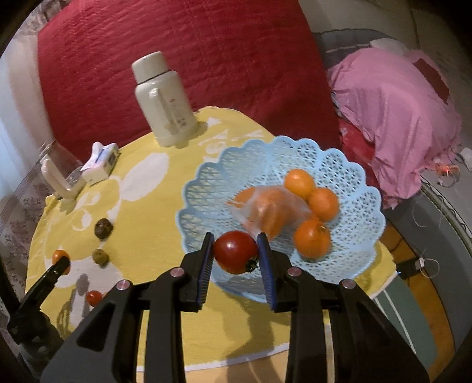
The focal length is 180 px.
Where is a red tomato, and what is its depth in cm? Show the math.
Location: (235, 251)
Edge pixels: (231, 230), (240, 274)
Size in pixels = √((240 − 231)² + (274 − 230)²) = 45 px
Physical size ≈ 2.9 cm
Distance = focal length × physical size ÷ size in pixels = 180 × 2.9 ÷ 45 = 11.6 cm
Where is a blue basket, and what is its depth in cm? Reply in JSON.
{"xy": [363, 203], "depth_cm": 16.5}
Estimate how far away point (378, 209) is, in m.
0.139
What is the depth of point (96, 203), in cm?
34.0
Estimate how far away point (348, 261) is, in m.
0.131
